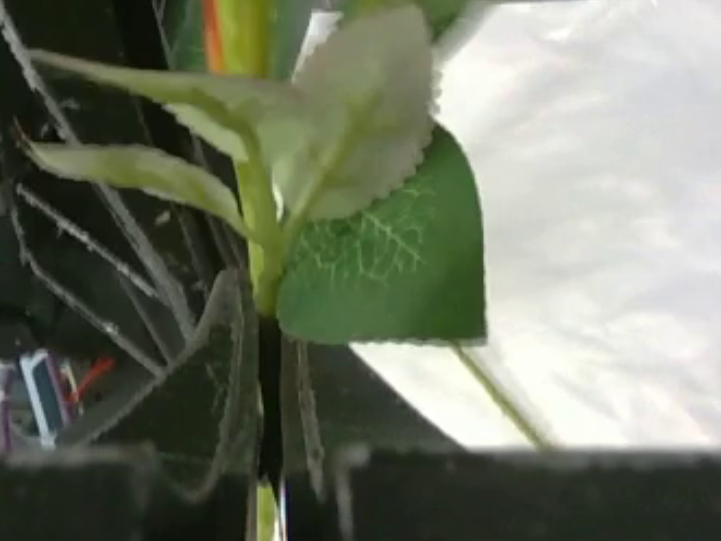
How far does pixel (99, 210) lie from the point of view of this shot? Estimated at 0.154 m.
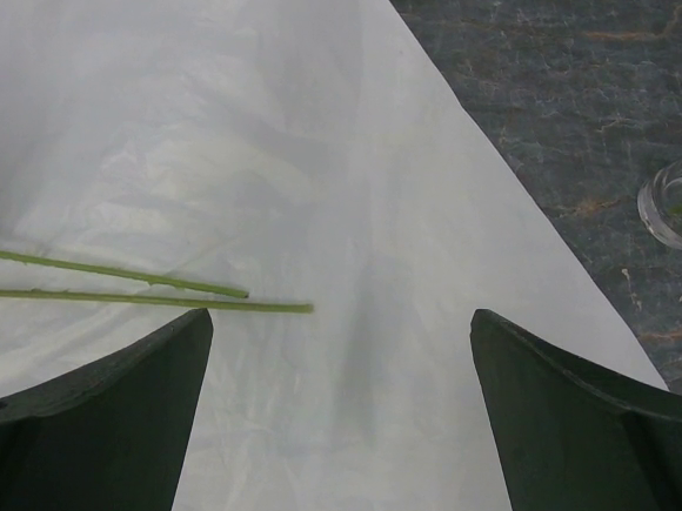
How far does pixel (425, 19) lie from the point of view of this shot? Estimated at 0.395 m.
